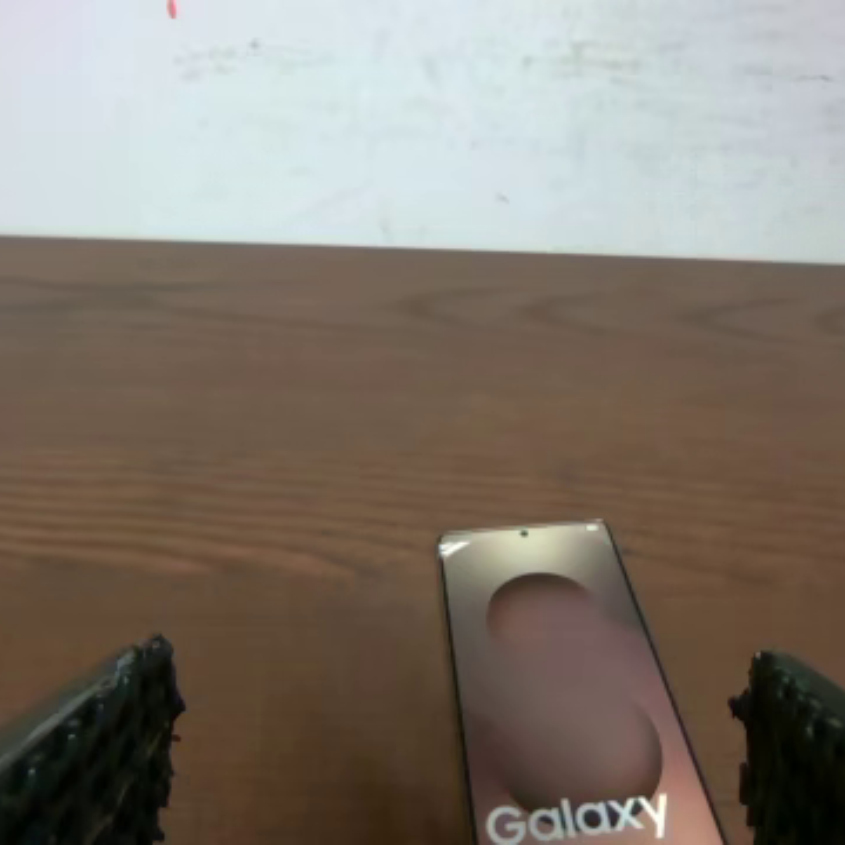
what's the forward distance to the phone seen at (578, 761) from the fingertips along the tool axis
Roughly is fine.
0.10 metres

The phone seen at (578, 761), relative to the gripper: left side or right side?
Right

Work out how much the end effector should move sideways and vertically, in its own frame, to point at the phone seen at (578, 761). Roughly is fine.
Right by 0.03 metres, then down by 0.14 metres

